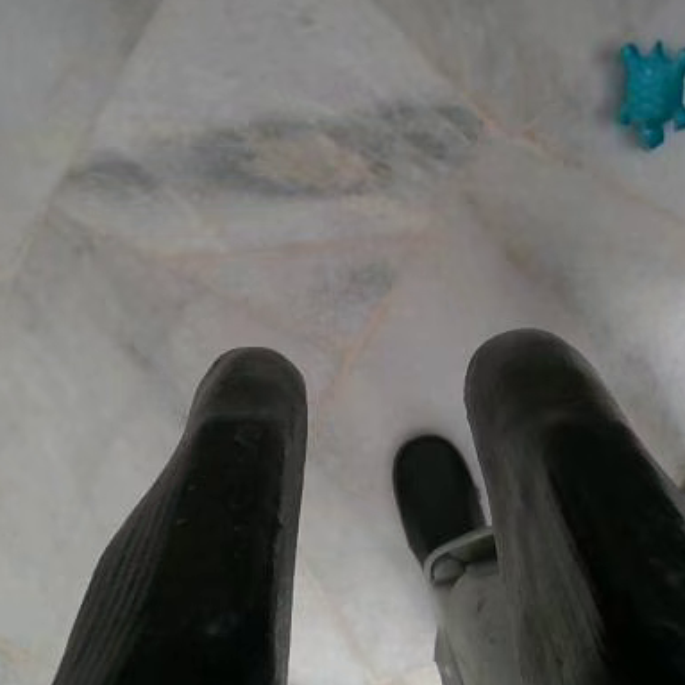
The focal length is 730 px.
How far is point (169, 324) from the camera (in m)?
0.657
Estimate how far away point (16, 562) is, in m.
0.662
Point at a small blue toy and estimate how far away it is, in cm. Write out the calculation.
Location: (653, 77)
Opposite edges: (655, 147), (661, 42)
Size in pixels = √((661 − 655)² + (147 − 42)²) = 105 px
Actual size ≈ 9.0 cm
Distance = focal length × actual size ÷ size in pixels = 730 × 9.0 ÷ 105 = 62.6 cm
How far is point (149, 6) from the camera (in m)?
0.661
